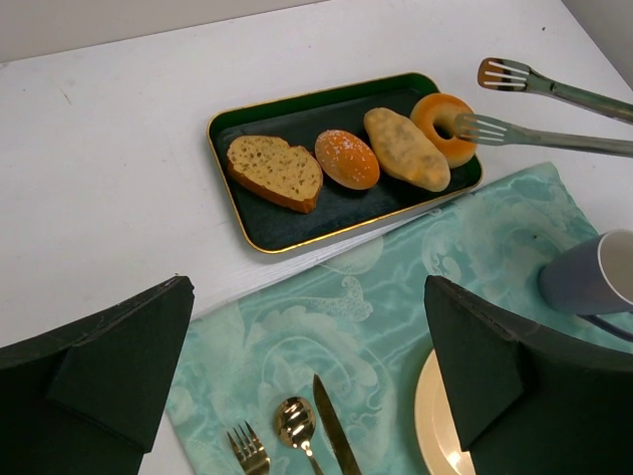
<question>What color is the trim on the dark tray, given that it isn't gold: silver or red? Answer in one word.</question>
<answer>Gold</answer>
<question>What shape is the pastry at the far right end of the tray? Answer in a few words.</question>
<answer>A ring with a hole</answer>
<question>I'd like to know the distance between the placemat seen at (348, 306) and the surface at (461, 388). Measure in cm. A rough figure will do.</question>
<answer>about 31 cm</answer>
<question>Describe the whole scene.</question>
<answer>A white table holds a dark tray of bread items, with a pair of metal tongs reaching in from the right. Below it, a patterned teal cloth is set with a fork, a spoon, a knife, a pale plate and a mug. Two dark gripper fingers show at the lower left and lower right.</answer>
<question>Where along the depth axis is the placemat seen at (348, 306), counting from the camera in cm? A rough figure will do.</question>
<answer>about 42 cm</answer>
